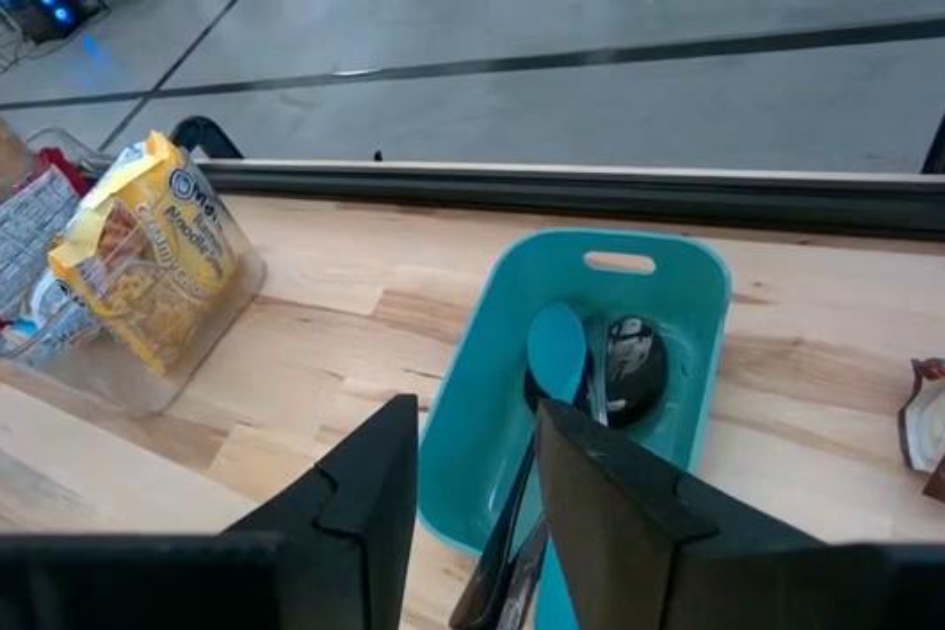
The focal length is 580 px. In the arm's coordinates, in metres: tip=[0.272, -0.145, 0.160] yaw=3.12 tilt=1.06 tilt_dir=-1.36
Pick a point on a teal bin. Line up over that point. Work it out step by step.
Teal bin: pixel (616, 273)
Where the gripper would land: (611, 608)
Error right in the picture: about 0.034 m
Error up in the picture: about 0.142 m
Picture right, in the arm's axes = (cos(yaw), sin(yaw)) = (cos(3.12), sin(3.12)) = (-1.000, 0.022)
Picture up, in the arm's axes = (-sin(yaw), cos(yaw)) = (-0.022, -1.000)
Move = error right * picture right + error up * picture up = 0.034 * (-1.000, 0.022) + 0.142 * (-0.022, -1.000) = (-0.037, -0.141) m
Goal = tip + move = (0.272, -0.145) + (-0.037, -0.141) = (0.235, -0.286) m
Length of the move = sqrt((-0.037)^2 + (-0.141)^2) = 0.146 m
Lined up before moving (within 0.02 m)? 0.146 >= 0.02, so no
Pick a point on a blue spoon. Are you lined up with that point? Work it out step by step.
Blue spoon: pixel (557, 346)
Where the gripper would land: (611, 608)
Error right in the picture: about -0.002 m
Error up in the picture: about 0.116 m
Picture right, in the arm's axes = (cos(yaw), sin(yaw)) = (cos(3.12), sin(3.12)) = (-1.000, 0.022)
Picture up, in the arm's axes = (-sin(yaw), cos(yaw)) = (-0.022, -1.000)
Move = error right * picture right + error up * picture up = -0.002 * (-1.000, 0.022) + 0.116 * (-0.022, -1.000) = (-0.001, -0.116) m
Goal = tip + move = (0.272, -0.145) + (-0.001, -0.116) = (0.271, -0.261) m
Length of the move = sqrt((-0.001)^2 + (-0.116)^2) = 0.116 m
Lined up (within 0.02 m)? 0.116 >= 0.02, so no
